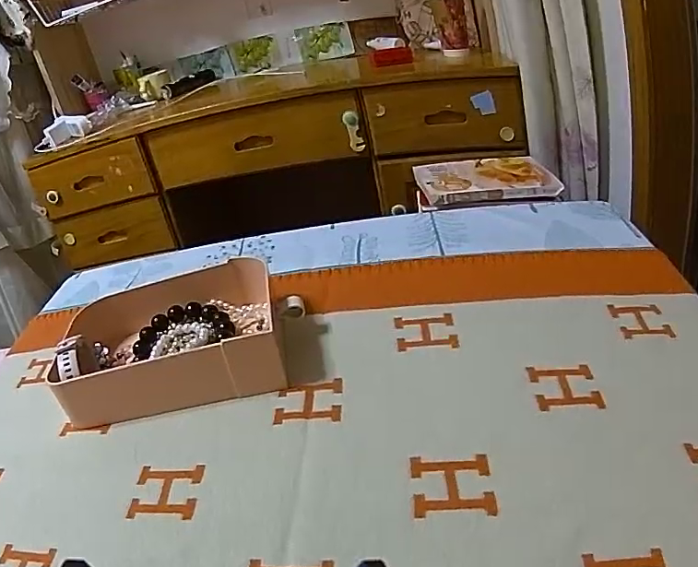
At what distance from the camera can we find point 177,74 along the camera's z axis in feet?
5.390

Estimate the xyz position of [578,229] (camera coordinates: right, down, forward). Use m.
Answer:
(0.237, -0.066, 0.549)

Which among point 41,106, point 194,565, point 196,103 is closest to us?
point 194,565

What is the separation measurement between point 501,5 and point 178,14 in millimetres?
959

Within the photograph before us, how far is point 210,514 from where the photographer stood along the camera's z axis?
0.973 ft

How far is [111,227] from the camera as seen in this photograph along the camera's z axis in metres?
1.340

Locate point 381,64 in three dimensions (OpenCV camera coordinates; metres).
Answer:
(0.097, -0.525, 1.285)

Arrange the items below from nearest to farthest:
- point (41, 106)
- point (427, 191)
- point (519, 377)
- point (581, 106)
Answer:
point (519, 377) → point (427, 191) → point (581, 106) → point (41, 106)

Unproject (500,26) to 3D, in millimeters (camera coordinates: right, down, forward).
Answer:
(375, -615, 1203)

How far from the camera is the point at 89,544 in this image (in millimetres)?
283

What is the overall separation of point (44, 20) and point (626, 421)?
1.587m

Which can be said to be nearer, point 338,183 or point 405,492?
point 405,492

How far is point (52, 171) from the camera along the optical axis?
49.68 inches

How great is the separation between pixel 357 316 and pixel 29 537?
29.7 cm

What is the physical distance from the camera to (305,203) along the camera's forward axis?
4.655 feet

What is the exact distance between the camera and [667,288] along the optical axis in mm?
438

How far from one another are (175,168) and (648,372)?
1.136 metres

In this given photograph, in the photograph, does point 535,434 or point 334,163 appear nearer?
point 535,434

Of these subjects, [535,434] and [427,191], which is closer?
[535,434]

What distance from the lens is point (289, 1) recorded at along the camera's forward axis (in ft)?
5.054

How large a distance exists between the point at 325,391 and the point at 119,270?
14.88 inches

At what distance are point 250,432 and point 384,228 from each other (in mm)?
315

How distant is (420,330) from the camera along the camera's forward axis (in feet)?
1.404
